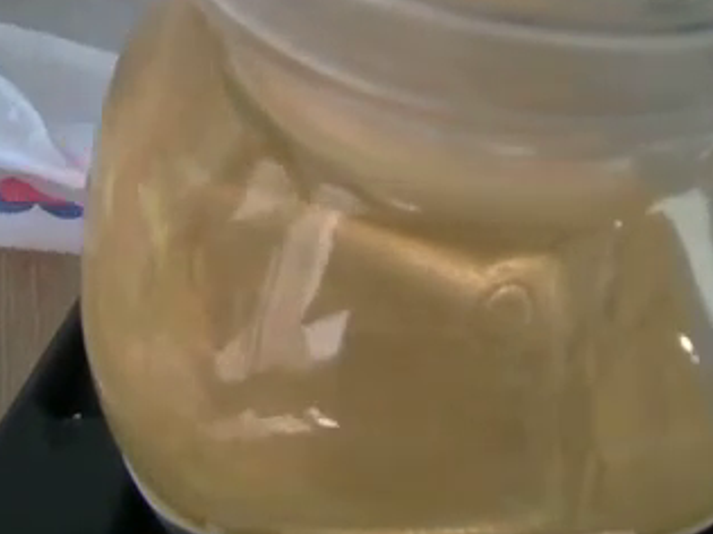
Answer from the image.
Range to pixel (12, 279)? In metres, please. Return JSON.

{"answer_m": 0.252}

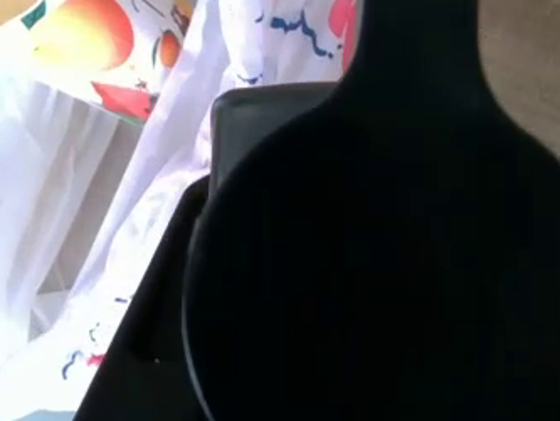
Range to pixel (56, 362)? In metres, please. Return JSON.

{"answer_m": 0.252}

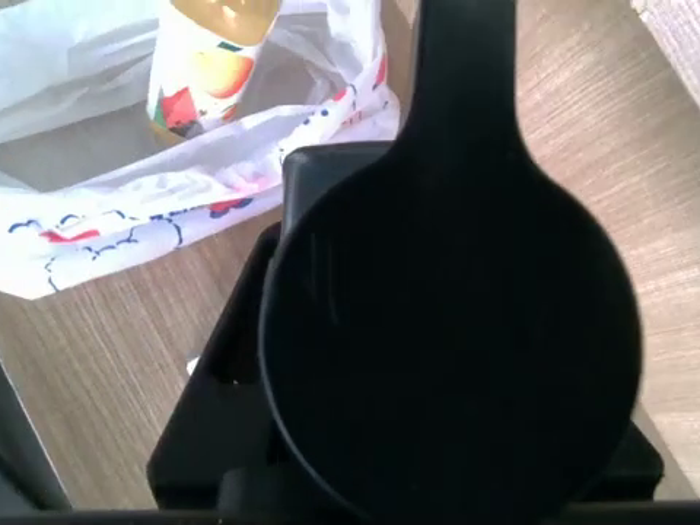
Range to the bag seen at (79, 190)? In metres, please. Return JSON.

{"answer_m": 0.262}

